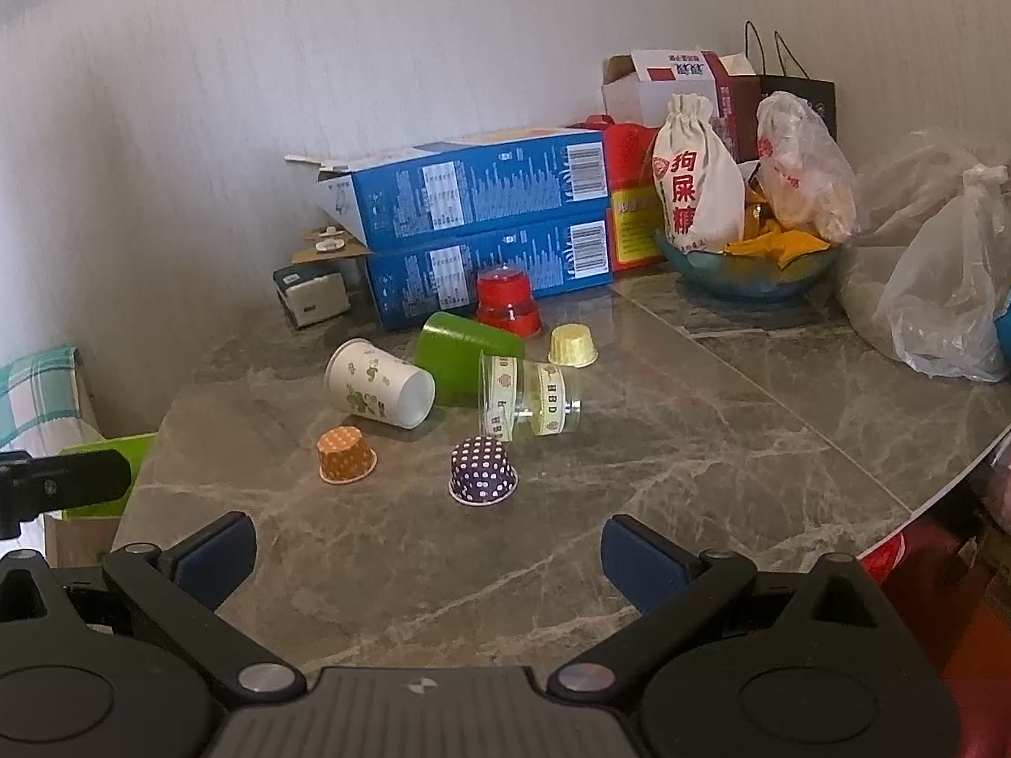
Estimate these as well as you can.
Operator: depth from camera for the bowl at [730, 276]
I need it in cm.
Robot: About 51.8 centimeters from the camera.
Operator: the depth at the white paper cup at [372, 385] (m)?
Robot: 0.462 meters.
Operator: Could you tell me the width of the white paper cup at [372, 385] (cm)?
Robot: The white paper cup at [372, 385]: about 5.8 centimeters.
